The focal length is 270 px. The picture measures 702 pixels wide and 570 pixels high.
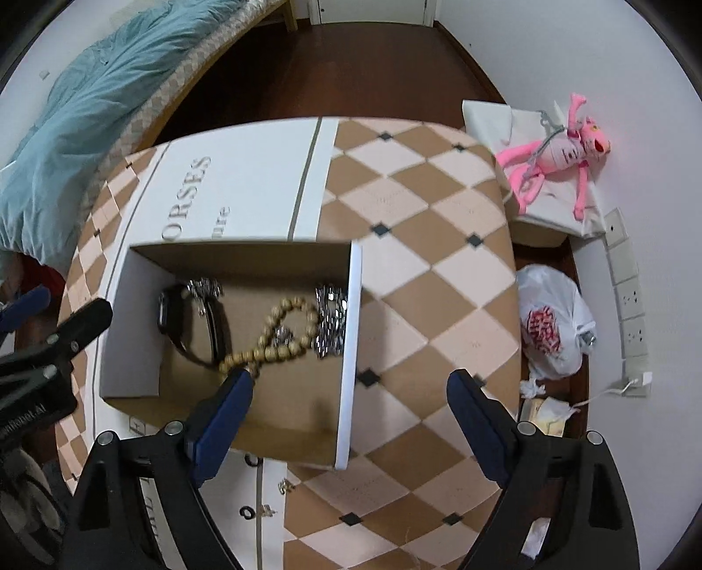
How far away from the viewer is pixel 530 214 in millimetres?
489

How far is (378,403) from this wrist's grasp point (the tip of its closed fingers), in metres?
0.071

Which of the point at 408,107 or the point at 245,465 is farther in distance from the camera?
the point at 408,107

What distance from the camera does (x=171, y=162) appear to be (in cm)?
26.4

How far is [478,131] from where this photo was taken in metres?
0.566

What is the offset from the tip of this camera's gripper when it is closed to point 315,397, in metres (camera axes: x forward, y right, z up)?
(0.058, -0.026, -0.035)

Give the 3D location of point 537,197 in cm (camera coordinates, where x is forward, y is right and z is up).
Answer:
(50.6, 45.6, 24.6)

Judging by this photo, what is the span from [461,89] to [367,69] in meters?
0.463

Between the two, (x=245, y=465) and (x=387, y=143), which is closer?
(x=245, y=465)

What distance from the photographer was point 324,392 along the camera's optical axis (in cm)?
18.7

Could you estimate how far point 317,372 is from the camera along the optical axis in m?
0.191

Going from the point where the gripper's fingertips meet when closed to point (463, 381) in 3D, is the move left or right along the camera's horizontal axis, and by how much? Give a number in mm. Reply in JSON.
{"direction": "right", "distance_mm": 41}

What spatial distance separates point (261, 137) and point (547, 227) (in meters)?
0.622

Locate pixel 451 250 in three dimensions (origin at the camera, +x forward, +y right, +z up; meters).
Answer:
(0.213, 0.085, 0.041)

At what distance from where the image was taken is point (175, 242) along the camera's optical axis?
0.491ft

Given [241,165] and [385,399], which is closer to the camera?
[385,399]

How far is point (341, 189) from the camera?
23.4cm

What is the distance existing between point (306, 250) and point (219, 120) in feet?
3.954

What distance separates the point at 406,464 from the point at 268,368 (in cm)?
12.7

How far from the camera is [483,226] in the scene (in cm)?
21.8

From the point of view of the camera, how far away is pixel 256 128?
10.48 inches

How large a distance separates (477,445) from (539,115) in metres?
0.930

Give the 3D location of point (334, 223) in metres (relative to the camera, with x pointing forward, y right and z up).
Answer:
(0.224, -0.013, 0.064)

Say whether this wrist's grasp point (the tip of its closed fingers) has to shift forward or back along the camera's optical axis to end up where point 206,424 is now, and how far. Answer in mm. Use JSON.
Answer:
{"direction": "back", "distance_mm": 59}

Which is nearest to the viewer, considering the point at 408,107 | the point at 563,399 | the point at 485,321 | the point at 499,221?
the point at 485,321

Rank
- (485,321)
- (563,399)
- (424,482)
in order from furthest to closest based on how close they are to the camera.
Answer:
1. (563,399)
2. (485,321)
3. (424,482)

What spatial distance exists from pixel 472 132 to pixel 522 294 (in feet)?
1.484
